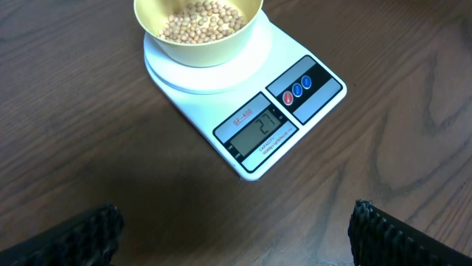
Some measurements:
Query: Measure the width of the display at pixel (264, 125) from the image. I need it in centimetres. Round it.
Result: Approximately 2 cm.
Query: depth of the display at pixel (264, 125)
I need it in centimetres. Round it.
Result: It's roughly 24 cm from the lens.
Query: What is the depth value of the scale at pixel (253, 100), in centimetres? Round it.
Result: Around 24 cm.
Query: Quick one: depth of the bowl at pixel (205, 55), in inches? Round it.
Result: Roughly 8 in.
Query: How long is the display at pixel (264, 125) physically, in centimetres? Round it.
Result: It's 5 cm long.
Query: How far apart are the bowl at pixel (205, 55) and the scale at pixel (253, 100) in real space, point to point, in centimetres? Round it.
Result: That's roughly 7 cm.
